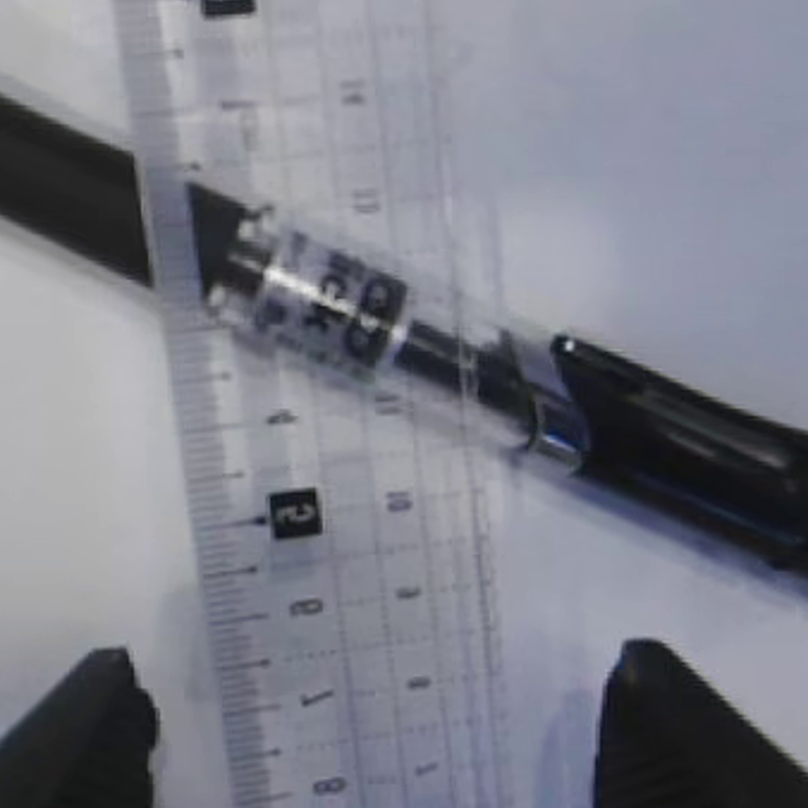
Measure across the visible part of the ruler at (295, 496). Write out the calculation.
Actual span ≈ 3.4 cm
Endpoints: (189, 507), (485, 479)
Span in the image = √((485 - 189)² + (507 - 479)²) = 297 px
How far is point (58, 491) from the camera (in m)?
0.130
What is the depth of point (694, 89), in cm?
13.0
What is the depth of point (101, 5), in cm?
12.1
